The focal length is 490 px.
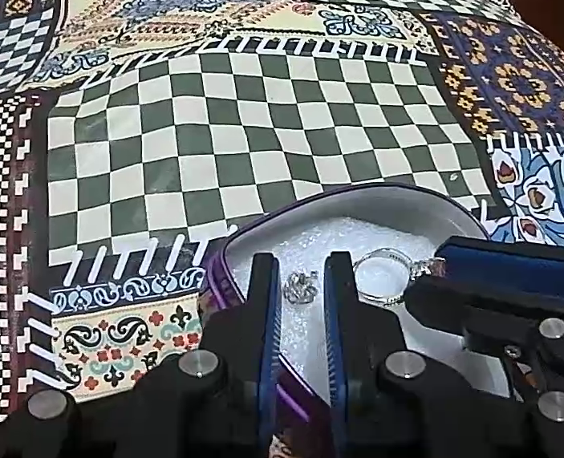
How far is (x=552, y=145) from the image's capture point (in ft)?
0.836

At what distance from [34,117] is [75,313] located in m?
0.091

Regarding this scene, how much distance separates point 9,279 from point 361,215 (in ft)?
0.446

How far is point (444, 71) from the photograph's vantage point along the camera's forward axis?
0.885 ft

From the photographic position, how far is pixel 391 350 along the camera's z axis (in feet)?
0.298

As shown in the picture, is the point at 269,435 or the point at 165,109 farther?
the point at 165,109

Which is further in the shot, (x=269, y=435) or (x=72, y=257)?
(x=72, y=257)

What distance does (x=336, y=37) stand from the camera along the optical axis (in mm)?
257

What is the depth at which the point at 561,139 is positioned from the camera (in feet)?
0.862

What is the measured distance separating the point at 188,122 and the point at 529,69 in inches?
9.66

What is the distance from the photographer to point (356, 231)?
6.53 inches

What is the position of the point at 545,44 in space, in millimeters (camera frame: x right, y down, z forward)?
(212, -141, 334)

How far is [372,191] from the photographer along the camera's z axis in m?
0.170

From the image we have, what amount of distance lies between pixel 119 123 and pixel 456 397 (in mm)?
175

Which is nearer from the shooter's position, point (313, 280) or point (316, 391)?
point (316, 391)

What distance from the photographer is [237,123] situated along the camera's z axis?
210mm

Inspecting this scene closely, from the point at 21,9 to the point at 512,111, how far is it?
389mm

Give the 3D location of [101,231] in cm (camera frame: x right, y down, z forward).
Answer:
(-7.0, 0.3, 18.2)

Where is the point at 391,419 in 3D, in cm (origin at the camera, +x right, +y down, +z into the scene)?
(1.7, 3.2, 7.5)

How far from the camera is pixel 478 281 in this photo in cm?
13.1

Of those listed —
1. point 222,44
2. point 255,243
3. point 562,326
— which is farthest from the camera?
point 222,44

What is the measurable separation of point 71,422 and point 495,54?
32.9 cm

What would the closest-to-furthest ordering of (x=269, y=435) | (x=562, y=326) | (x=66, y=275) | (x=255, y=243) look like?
(x=269, y=435), (x=562, y=326), (x=255, y=243), (x=66, y=275)
